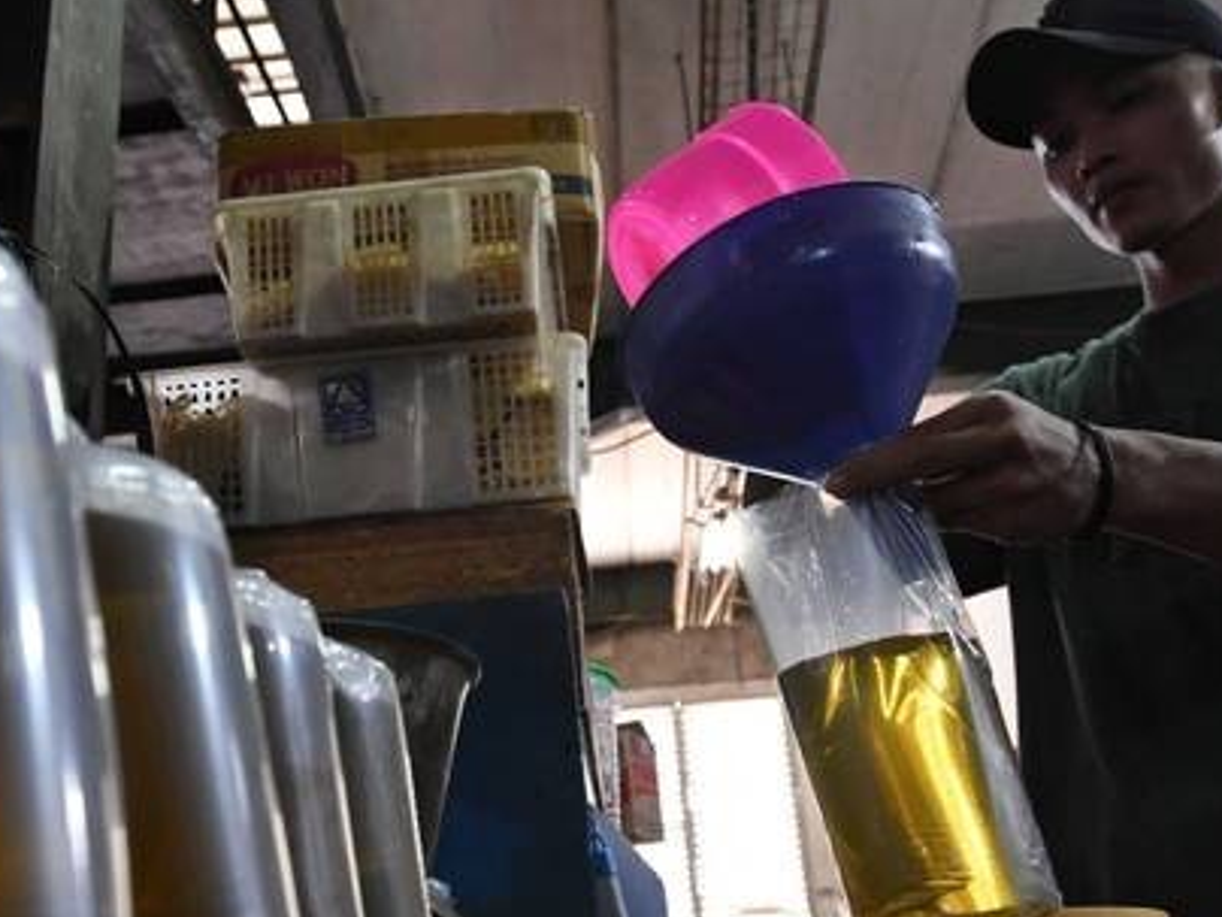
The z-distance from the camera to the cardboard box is 1.9 m.
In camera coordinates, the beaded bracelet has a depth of 1.2 m.
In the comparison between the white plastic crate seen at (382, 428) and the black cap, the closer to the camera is the black cap.
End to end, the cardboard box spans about 0.4 m.
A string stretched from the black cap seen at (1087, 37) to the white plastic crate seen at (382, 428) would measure 0.7 m.
